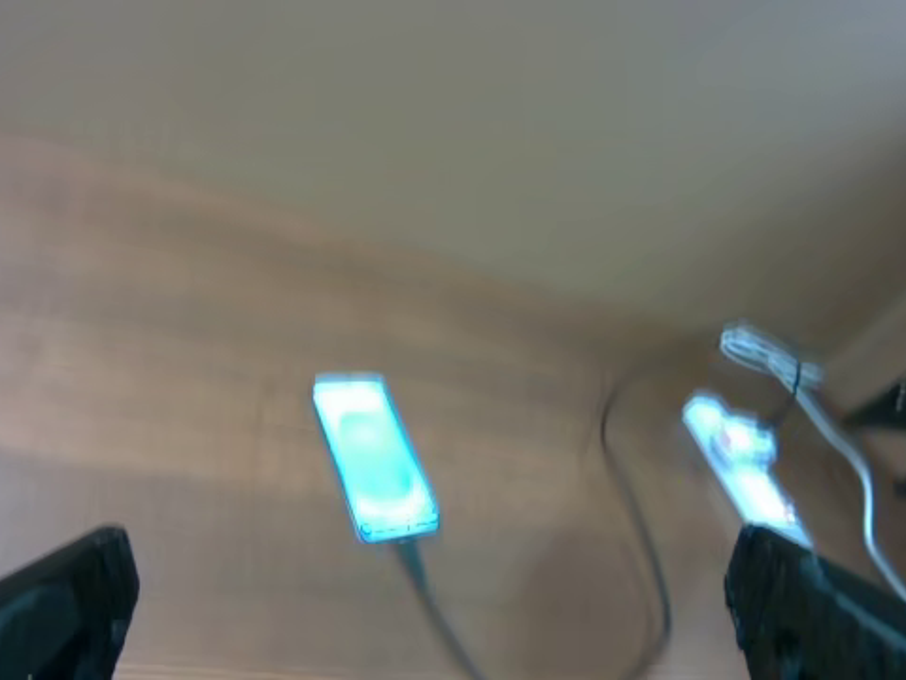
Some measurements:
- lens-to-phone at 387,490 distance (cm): 48
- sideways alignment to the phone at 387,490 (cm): 4 to the left
